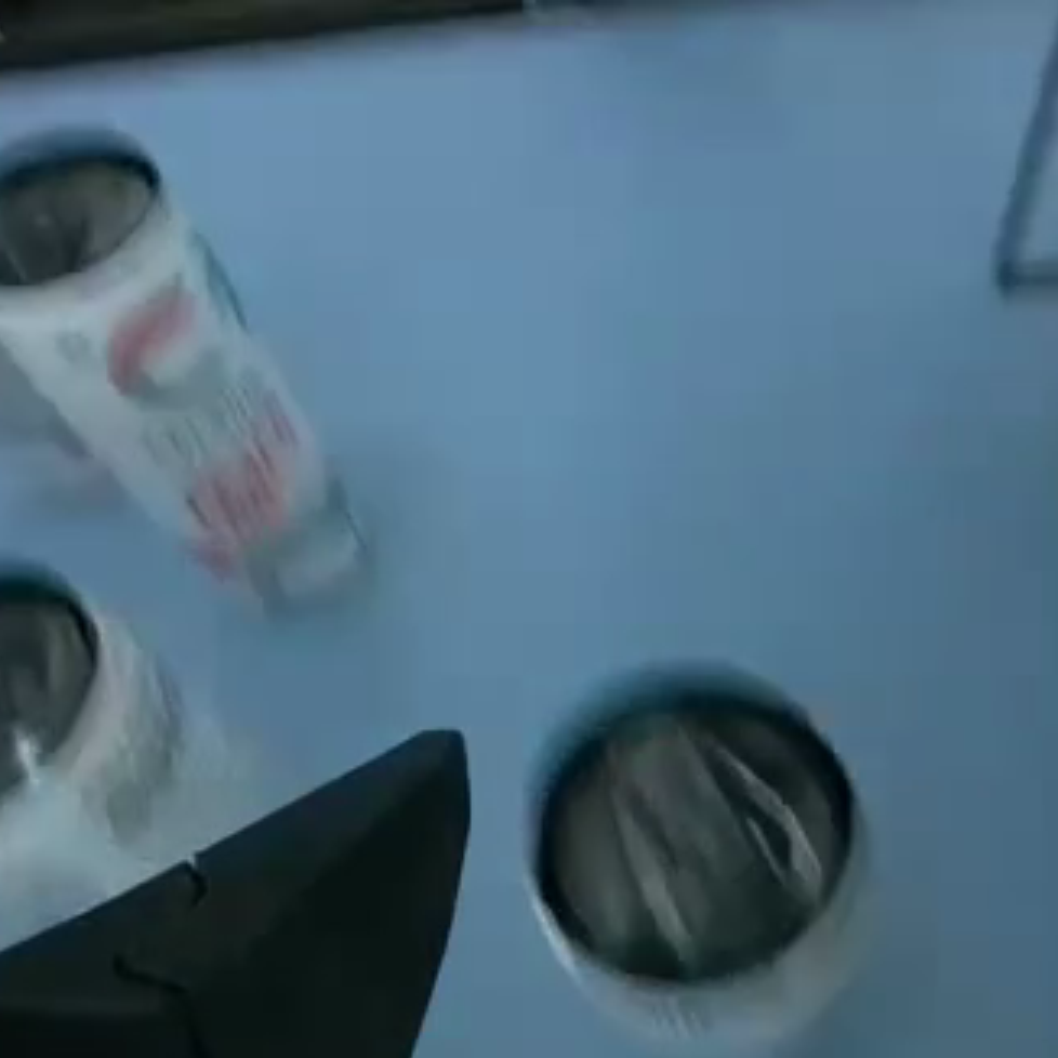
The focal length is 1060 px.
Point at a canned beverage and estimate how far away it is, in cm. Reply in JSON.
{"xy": [69, 245], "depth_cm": 27.5}
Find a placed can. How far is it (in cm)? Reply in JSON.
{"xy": [17, 774], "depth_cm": 19.5}
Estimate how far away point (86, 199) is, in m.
0.267
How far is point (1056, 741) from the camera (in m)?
0.361
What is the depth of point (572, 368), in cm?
44.9
